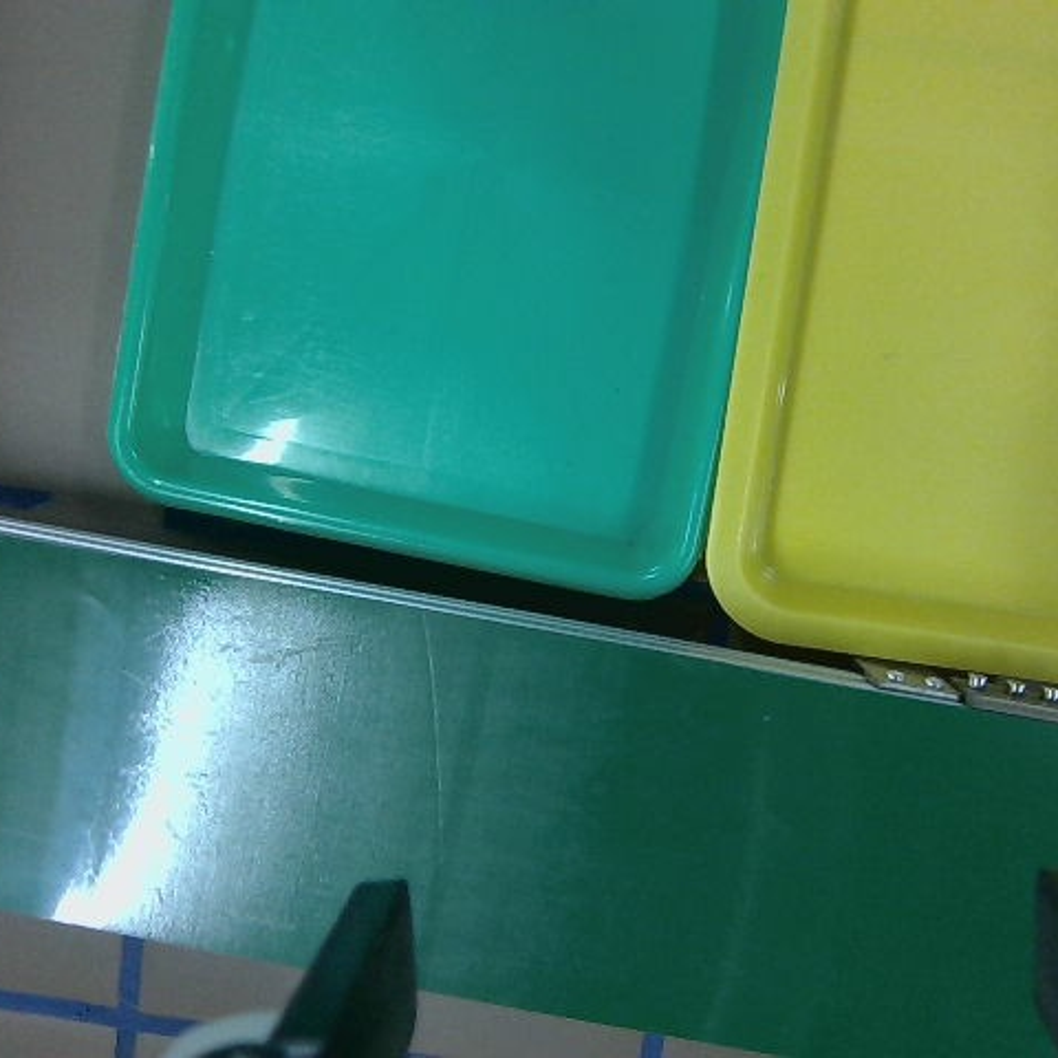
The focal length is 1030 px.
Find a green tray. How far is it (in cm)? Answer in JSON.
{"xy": [439, 270], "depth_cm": 43.6}
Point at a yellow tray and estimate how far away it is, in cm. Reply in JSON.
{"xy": [1037, 424], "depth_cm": 43.6}
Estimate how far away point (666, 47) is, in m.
0.425
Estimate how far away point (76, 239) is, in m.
0.441
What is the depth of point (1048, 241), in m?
0.428
